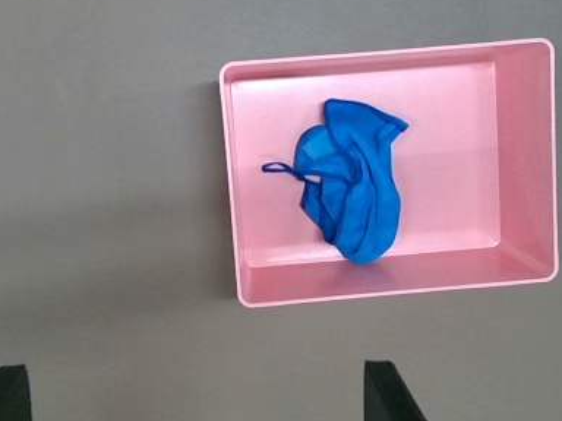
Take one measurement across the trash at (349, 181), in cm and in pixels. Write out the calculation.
Real size ≈ 14.7 cm
Endpoints: (313, 220), (406, 123)
Size in pixels = √((406 - 313)² + (220 - 123)²) = 134 px
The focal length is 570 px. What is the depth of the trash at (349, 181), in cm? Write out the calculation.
Depth = focal length · real size / size in pixels = 570 · 14.7 / 134 = 62.5 cm
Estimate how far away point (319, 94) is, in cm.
63.5
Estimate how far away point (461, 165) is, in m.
0.645
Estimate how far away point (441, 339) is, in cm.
67.1
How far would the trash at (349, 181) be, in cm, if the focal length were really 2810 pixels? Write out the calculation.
Depth = focal length · real size / size in pixels = 2810 · 14.7 / 134 = 308.3 cm
